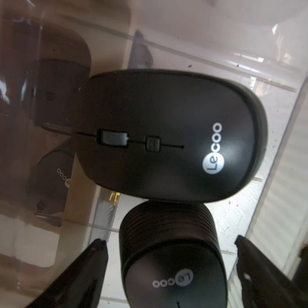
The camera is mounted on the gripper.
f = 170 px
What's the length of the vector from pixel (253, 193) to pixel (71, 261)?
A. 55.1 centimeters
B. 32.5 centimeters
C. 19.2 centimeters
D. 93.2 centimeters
C
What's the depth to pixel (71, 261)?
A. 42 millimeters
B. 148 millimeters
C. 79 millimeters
B
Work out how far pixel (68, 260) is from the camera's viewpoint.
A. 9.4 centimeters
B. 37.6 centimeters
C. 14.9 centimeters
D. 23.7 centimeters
C
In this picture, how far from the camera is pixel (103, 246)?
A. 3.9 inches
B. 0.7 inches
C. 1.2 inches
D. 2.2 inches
A
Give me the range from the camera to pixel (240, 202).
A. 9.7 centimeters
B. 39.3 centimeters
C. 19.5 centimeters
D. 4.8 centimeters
C
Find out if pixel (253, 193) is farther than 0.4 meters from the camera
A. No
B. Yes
A
